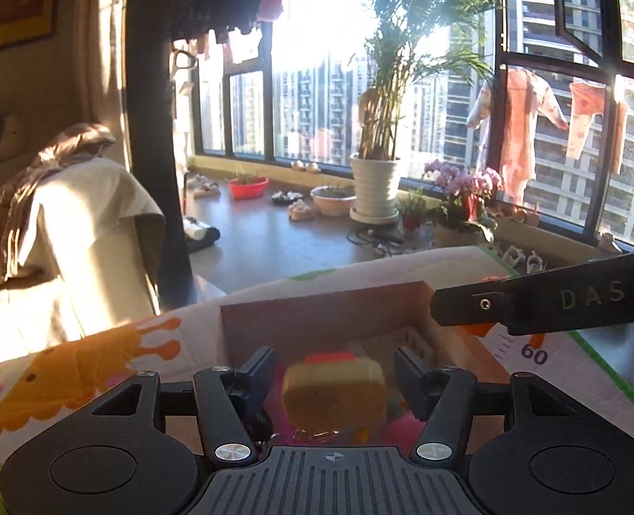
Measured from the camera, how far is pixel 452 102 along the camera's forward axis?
6.145ft

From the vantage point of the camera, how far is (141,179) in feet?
3.726

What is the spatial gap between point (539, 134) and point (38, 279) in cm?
231.7

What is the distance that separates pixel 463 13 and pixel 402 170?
103.5 centimetres

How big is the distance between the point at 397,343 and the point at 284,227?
72.34 inches

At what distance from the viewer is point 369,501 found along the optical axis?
0.045 m

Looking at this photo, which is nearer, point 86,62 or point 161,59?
point 86,62

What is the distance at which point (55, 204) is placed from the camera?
0.588 metres

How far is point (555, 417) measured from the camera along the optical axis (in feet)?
0.194

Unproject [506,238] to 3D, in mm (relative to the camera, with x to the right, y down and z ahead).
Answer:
(1061, -118, 1713)

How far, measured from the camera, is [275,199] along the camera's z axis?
252.7 cm

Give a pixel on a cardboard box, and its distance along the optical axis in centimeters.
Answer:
[323,321], 30.8 centimeters

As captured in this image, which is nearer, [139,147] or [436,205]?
[139,147]

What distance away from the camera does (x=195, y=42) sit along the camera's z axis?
6.683 feet

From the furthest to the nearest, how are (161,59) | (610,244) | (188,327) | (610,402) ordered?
(610,244) → (161,59) → (188,327) → (610,402)

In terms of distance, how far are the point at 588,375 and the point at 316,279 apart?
34.6cm

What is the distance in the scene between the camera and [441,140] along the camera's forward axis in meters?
2.018

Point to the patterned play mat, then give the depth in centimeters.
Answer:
[104,357], 30.3 centimeters

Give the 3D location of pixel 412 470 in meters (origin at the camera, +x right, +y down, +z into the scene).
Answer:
(0.017, 0.039, 0.052)
